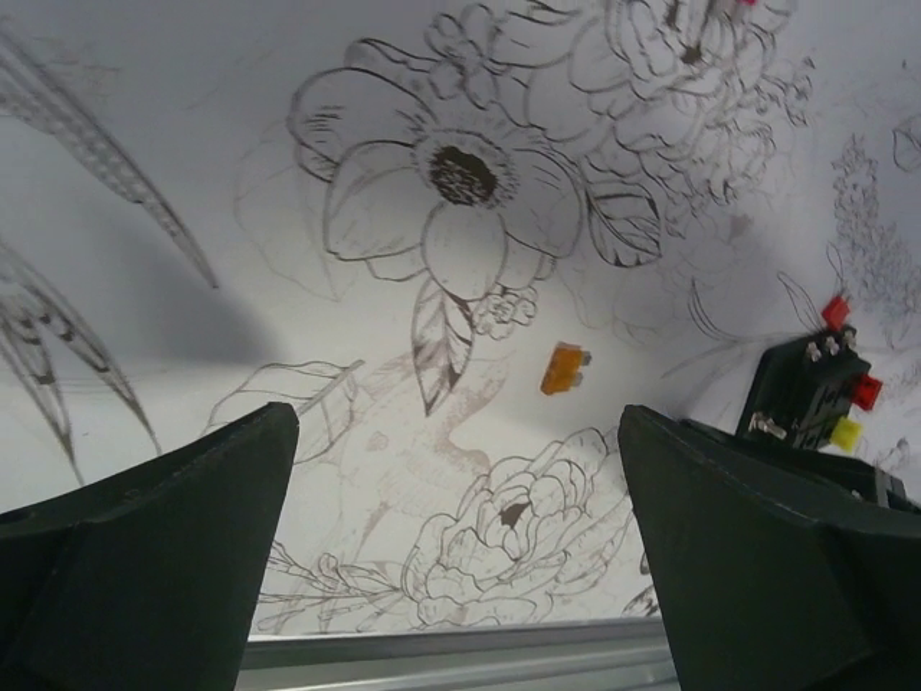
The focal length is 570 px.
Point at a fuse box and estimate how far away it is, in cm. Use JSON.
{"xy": [809, 386], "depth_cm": 28.8}
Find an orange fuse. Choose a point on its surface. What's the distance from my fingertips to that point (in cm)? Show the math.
Where the fingertips would meet: at (437, 415), depth ≈ 15.0 cm
Orange fuse: at (564, 369), depth ≈ 21.8 cm
Ahead = object depth - fingertip depth = 21.8 - 15.0 = 6.8 cm
Right of the fingertips ≈ 4.6 cm
Down from the fingertips ≈ -1.0 cm
Distance = sqrt(ahead^2 + right^2 + down^2) = sqrt(6.8^2 + 4.6^2 + (-1.0)^2) = 8.3 cm
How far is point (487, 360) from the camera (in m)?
0.201
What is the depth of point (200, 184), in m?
0.133
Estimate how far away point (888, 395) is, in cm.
38.3
